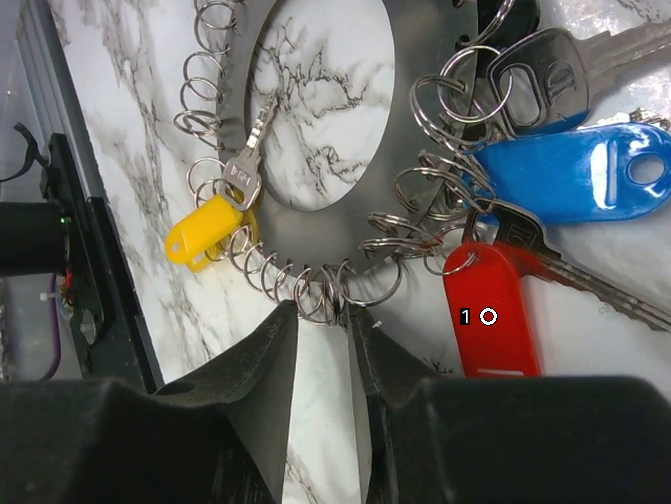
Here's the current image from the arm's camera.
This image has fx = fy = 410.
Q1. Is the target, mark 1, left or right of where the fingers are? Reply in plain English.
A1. Easy: right.

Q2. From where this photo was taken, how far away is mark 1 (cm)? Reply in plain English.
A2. 10.8 cm.

